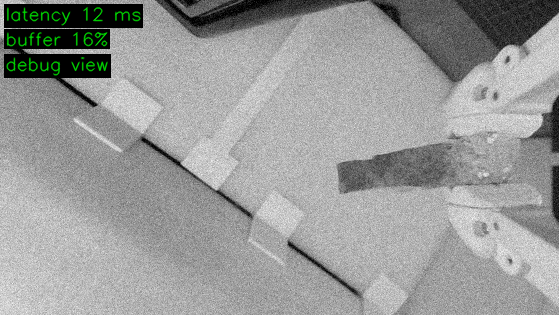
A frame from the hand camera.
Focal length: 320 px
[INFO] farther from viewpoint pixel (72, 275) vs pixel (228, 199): Pixel (228, 199).
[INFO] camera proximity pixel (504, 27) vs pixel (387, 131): Pixel (504, 27).
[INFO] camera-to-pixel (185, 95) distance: 507 mm.
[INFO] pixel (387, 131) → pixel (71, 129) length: 514 mm.
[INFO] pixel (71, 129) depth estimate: 430 mm.
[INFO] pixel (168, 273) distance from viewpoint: 392 mm.
